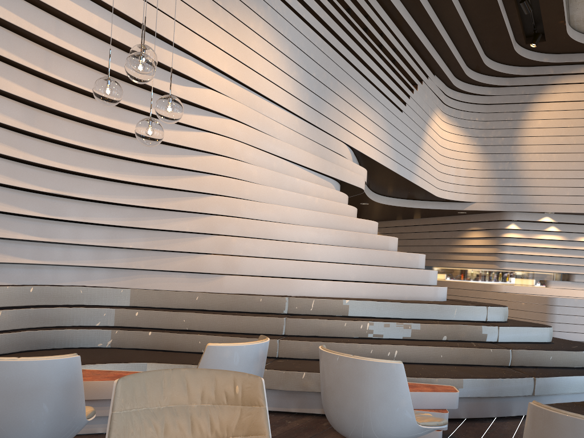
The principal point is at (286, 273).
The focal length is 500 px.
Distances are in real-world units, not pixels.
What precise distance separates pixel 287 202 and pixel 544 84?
842 cm

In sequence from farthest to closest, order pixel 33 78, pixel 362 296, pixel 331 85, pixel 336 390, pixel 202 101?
pixel 331 85
pixel 362 296
pixel 202 101
pixel 33 78
pixel 336 390

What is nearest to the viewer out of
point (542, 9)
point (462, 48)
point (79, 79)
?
point (79, 79)

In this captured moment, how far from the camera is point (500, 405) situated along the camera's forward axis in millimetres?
4321

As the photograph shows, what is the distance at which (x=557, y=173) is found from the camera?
34.9 ft

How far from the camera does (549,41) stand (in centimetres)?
992

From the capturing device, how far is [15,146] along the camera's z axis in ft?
11.1

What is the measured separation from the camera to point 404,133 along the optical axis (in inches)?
341

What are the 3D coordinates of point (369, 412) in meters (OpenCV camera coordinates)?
(0.42, 0.69, 2.52)

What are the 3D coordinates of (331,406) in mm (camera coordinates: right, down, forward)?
(239, 711, 2676)

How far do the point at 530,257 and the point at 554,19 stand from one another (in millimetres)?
4931

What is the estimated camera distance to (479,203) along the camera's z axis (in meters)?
11.1

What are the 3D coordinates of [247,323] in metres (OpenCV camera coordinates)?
(-0.35, 0.45, 4.53)

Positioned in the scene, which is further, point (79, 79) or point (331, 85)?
point (331, 85)

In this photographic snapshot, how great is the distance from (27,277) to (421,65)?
799 centimetres

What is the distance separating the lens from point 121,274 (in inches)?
176

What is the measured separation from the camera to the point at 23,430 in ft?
6.66

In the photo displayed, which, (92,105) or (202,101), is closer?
(92,105)

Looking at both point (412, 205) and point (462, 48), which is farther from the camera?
point (412, 205)

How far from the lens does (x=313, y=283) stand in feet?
16.2

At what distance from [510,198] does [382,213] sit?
306 centimetres

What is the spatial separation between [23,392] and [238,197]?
3.03 m

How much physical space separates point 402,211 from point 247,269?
821 cm
